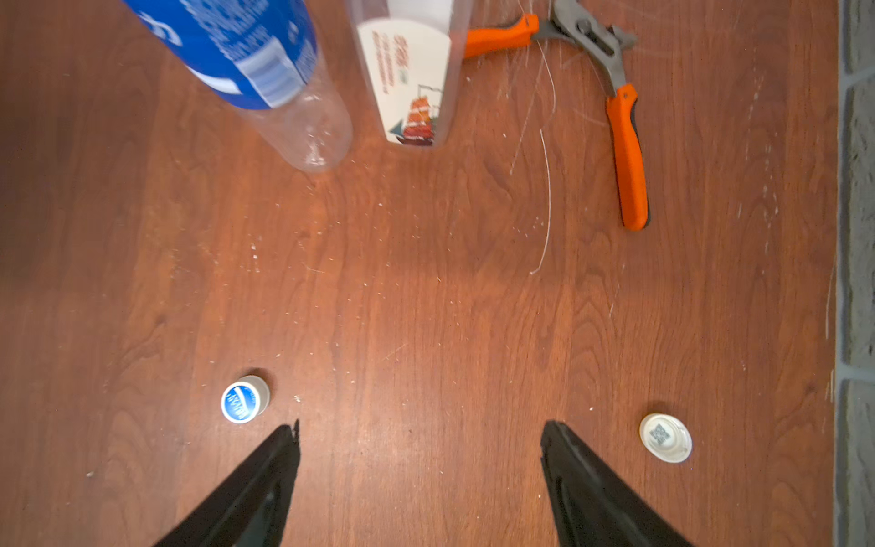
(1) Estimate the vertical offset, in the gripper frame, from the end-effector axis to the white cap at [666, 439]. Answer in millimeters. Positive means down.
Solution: +128
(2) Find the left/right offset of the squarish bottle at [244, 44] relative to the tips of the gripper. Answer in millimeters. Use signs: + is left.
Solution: +72
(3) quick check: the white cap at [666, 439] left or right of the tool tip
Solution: right
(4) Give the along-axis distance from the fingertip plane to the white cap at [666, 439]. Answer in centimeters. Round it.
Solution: 10
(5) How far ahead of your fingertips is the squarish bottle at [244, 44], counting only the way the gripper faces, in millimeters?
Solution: 84
